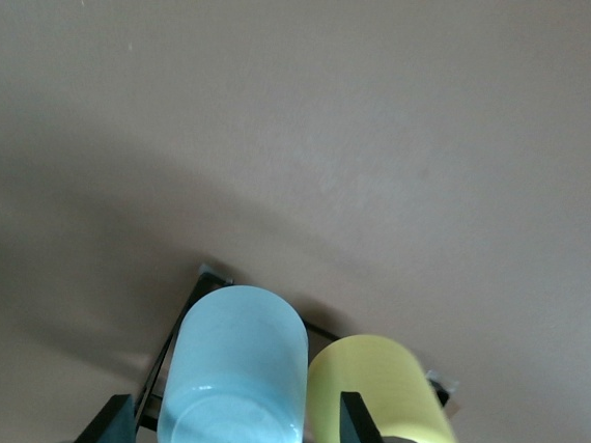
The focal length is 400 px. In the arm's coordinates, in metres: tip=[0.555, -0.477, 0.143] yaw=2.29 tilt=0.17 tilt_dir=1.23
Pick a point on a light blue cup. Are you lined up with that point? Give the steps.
Light blue cup: pixel (231, 419)
Where the gripper would land: (238, 405)
Offset right in the picture ≈ -0.003 m
Offset up in the picture ≈ -0.002 m
Picture right, in the arm's axes = (cos(yaw), sin(yaw)) = (cos(2.29), sin(2.29)) = (-0.659, 0.752)
Picture up, in the arm's axes = (-sin(yaw), cos(yaw)) = (-0.752, -0.659)
Move = offset right · picture right + offset up · picture up = -0.003 · (-0.659, 0.752) + (-0.002) · (-0.752, -0.659) = (0.003, -0.001) m
New position = tip + move = (0.555, -0.477) + (0.003, -0.001) = (0.558, -0.478) m
Distance to move = √(0.003² + (-0.001)²) = 0.003 m
Lined up (within 0.02 m)? 0.003 < 0.02, so yes
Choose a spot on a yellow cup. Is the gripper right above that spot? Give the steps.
Yellow cup: pixel (371, 365)
Where the gripper would land: (238, 405)
Offset right in the picture ≈ 0.073 m
Offset up in the picture ≈ -0.012 m (as if seen from straight overhead; perspective puts the point's pixel above the landing spot)
Picture right, in the arm's axes = (cos(yaw), sin(yaw)) = (cos(2.29), sin(2.29)) = (-0.659, 0.752)
Picture up, in the arm's axes = (-sin(yaw), cos(yaw)) = (-0.752, -0.659)
Move = offset right · picture right + offset up · picture up = 0.073 · (-0.659, 0.752) + (-0.012) · (-0.752, -0.659) = (-0.039, 0.063) m
New position = tip + move = (0.555, -0.477) + (-0.039, 0.063) = (0.516, -0.414) m
Distance to move = √((-0.039)² + 0.063²) = 0.074 m
Lined up (within 0.02 m)? 0.074 ≥ 0.02, so no
